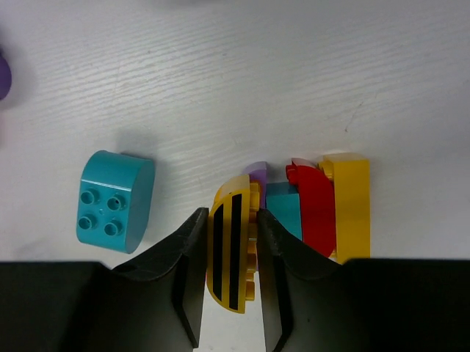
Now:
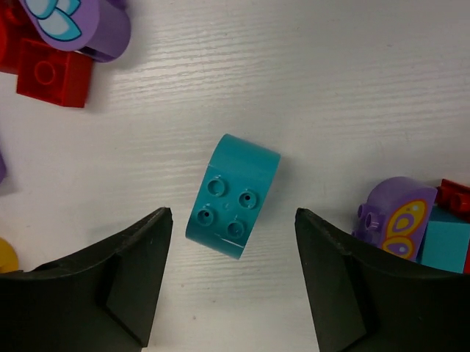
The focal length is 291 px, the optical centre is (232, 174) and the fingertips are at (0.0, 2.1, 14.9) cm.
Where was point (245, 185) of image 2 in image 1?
[112, 192]
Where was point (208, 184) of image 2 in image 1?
[81, 196]
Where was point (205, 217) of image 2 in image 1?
[87, 223]
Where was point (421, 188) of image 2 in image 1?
[254, 171]
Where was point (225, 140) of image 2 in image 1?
[95, 156]
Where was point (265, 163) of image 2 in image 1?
[128, 170]
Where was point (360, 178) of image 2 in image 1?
[227, 168]
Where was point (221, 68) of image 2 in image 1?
[94, 94]
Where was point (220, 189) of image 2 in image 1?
[92, 198]
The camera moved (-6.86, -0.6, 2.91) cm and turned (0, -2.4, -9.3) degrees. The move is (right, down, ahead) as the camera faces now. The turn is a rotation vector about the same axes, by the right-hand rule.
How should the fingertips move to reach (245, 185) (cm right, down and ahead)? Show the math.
Match in image 1: (112, 192)
Lens distortion: small
Without the rotation = (112, 192) rotated by (0, 2.4, 9.3) degrees = (125, 173)
Parallax in x = 125 - 245 = -120 px
Pixels from centre = 125 - 232 = -107 px
Depth = (focal length * move right - pixels from centre * move ahead) / parallax = (291 * (-6.86) - (-107) * 2.91) / (-120) = (-1996.26 - (-311.37)) / (-120) = -1684.89 / (-120) = 14.0 cm
Right of the camera = (x - centre x) * depth / focal length = (245 - 232) * 14.0 / 291 = 0.6 cm
Down from the camera = (y - centre y) * depth / focal length = (185 - 174) * 14.0 / 291 = 0.5 cm
Offset = (right, down, depth) - fingertips = (0.6, 0.5, 14.0) - (0.0, 2.1, 14.9) = (0.6, -1.6, -0.9) cm
Is that point where the fingertips would close? maybe
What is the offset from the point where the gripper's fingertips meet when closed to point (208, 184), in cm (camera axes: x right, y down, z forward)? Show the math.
Match in image 1: (81, 196)
Lens distortion: small
Without the rotation = (81, 196) rotated by (0, 2.4, 9.3) degrees = (95, 172)
Parallax in x = 95 - 208 = -113 px
Pixels from centre = 95 - 232 = -137 px
Depth = (focal length * move right - pixels from centre * move ahead) / parallax = (291 * (-6.86) - (-137) * 2.91) / (-113) = (-1996.26 - (-398.67)) / (-113) = -1597.59 / (-113) = 14.1 cm
Right of the camera = (x - centre x) * depth / focal length = (208 - 232) * 14.1 / 291 = -1.2 cm
Down from the camera = (y - centre y) * depth / focal length = (184 - 174) * 14.1 / 291 = 0.5 cm
Offset = (right, down, depth) - fingertips = (-1.2, 0.5, 14.1) - (0.0, 2.1, 14.9) = (-1.2, -1.6, -0.8) cm
Is that point where the fingertips would close? maybe
